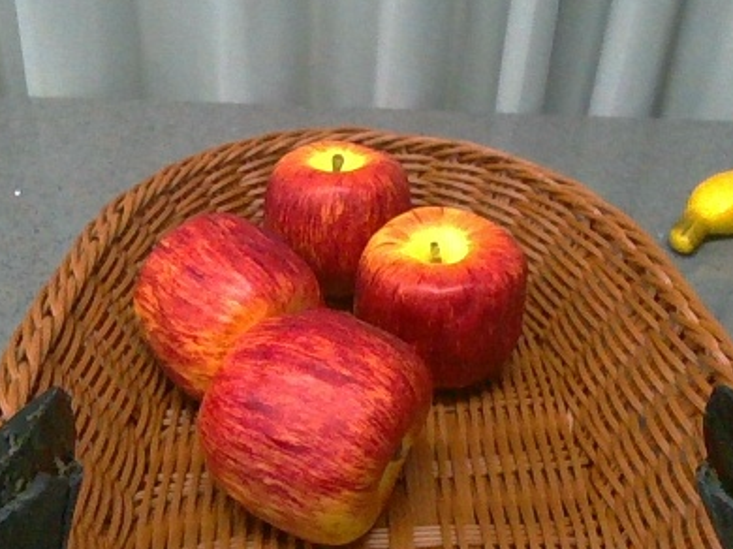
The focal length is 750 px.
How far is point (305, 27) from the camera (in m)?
0.63
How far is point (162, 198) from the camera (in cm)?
35.0
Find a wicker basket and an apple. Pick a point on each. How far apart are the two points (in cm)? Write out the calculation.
Wicker basket: pixel (542, 548), depth ~ 24.4 cm
Apple: pixel (312, 416), depth ~ 21.5 cm
Gap across the image ~ 9.0 cm
Depth gap = 24.4 - 21.5 = 2.9 cm
Distance = sqrt(gap across the image**2 + depth gap**2) = sqrt(9.0**2 + 2.9**2) = 9.5 cm
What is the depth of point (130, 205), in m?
0.33
